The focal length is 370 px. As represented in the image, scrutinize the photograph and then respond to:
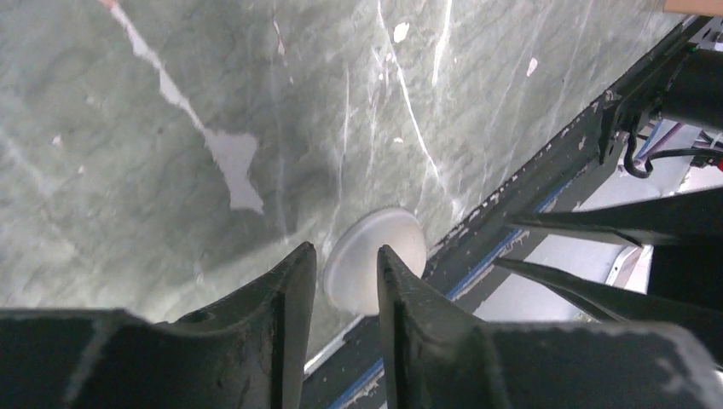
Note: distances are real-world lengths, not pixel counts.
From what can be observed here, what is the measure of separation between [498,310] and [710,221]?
243 millimetres

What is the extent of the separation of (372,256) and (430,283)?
0.239 feet

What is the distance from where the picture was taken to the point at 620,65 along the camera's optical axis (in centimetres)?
28.2

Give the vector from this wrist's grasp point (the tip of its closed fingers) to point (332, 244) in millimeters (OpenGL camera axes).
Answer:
(-7, 0, -27)

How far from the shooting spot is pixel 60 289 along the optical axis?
0.111 meters

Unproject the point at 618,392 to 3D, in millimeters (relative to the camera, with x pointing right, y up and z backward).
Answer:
(22, -16, -31)

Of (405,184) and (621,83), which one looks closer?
(405,184)

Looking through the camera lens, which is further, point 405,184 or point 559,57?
point 559,57

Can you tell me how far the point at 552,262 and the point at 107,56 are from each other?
0.422 metres

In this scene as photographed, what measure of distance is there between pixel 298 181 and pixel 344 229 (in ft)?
0.133

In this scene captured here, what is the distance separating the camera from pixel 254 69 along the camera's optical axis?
117 millimetres

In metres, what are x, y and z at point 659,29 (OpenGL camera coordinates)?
(0.244, 0.145, -0.298)

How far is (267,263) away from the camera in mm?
157

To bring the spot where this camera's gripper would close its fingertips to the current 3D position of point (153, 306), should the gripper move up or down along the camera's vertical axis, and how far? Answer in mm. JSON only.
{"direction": "down", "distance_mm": 19}

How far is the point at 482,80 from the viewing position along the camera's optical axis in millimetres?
189

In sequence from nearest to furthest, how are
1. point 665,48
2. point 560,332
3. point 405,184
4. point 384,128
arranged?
point 560,332 < point 384,128 < point 405,184 < point 665,48

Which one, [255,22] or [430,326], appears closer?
[430,326]

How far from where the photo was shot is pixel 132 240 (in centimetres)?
11.8

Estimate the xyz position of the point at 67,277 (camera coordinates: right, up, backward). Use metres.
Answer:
(-0.089, -0.022, -0.111)

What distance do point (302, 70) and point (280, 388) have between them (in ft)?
0.324

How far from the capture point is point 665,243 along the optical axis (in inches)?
6.05

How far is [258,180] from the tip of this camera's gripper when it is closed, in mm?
44

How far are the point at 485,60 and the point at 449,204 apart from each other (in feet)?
0.271

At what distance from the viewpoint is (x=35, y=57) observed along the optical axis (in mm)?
85

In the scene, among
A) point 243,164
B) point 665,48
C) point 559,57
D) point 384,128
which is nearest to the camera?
point 243,164

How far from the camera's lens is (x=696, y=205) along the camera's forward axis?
0.140m

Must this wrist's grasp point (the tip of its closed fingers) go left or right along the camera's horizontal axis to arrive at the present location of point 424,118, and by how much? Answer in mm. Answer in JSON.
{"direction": "right", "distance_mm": 36}
